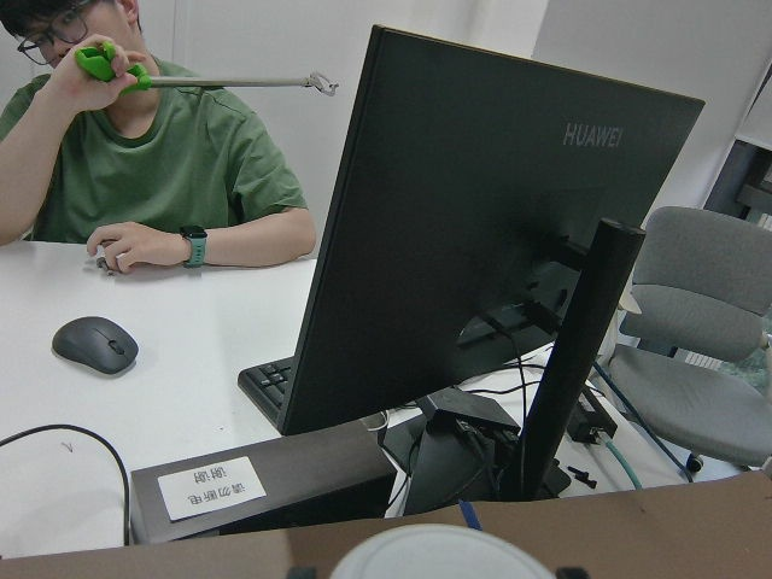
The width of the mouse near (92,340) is 2.5 inches.
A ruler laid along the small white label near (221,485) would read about 3.1 inches.
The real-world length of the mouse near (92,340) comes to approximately 3.8 inches.
